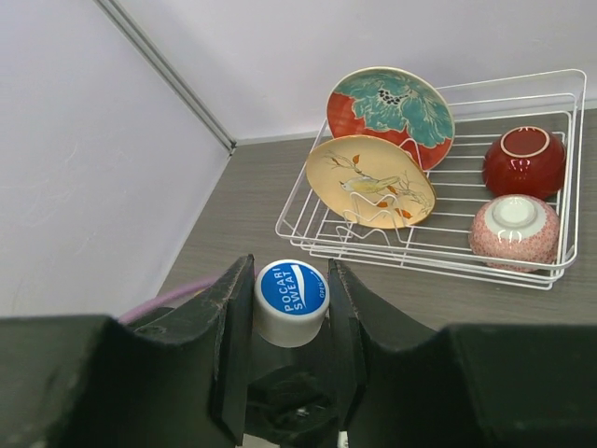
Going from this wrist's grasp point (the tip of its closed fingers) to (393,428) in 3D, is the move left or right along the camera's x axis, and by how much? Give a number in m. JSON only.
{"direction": "right", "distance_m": 0.019}

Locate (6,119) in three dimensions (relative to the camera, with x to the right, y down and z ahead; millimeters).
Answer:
(-523, -187, 646)

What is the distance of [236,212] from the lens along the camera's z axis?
0.857 metres

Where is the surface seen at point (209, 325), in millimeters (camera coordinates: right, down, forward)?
(-19, 22, 78)

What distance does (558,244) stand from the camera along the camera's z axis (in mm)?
453

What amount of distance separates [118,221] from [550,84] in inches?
34.88

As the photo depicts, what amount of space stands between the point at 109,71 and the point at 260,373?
2.619ft

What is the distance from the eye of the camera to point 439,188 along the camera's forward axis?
2.030ft

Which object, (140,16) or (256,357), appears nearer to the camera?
(256,357)

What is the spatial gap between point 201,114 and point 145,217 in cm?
31.6

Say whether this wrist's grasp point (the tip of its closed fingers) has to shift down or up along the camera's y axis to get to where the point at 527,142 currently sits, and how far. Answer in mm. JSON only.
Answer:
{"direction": "up", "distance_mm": 131}

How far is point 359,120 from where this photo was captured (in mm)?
639

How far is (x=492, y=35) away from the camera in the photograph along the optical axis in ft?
1.871

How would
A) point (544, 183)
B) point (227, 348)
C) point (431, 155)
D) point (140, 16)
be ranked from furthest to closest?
point (140, 16) > point (431, 155) > point (544, 183) > point (227, 348)

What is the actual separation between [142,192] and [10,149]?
0.267 m

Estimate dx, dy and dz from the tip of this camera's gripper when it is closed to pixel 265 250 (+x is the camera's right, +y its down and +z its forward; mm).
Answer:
(-67, 37, 595)

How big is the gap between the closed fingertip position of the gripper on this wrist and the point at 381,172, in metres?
0.424

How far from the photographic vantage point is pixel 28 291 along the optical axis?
2.261 feet

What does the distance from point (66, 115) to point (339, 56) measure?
1.817 ft

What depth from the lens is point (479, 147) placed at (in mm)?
628

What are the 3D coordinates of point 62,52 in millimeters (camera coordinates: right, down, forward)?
(-466, -336, 711)

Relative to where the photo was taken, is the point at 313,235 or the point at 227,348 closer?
the point at 227,348

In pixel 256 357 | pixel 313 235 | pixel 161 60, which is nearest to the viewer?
pixel 256 357

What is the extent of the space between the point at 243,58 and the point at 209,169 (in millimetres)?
343

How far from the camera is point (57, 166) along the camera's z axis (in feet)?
2.348

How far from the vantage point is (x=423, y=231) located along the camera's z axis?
0.588 m
